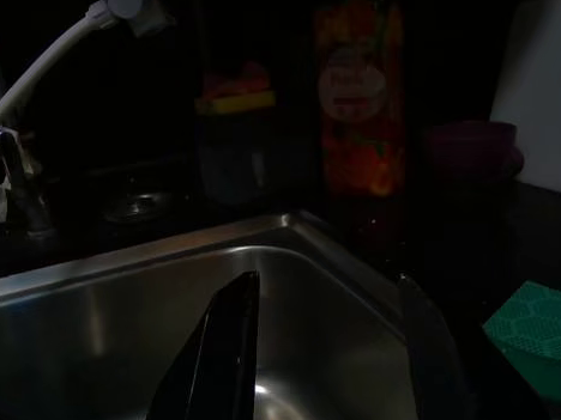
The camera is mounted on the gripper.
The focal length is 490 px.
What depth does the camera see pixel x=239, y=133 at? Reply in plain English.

I'd estimate 51.2 cm.

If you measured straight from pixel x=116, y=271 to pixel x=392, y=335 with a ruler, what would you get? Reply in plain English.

About 26.8 cm.

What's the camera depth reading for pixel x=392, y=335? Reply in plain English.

33.4 cm from the camera.

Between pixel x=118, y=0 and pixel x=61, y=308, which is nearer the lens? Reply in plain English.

pixel x=118, y=0

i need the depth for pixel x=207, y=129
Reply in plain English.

51.6 cm from the camera.

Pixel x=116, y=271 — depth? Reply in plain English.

About 45.9 cm from the camera.

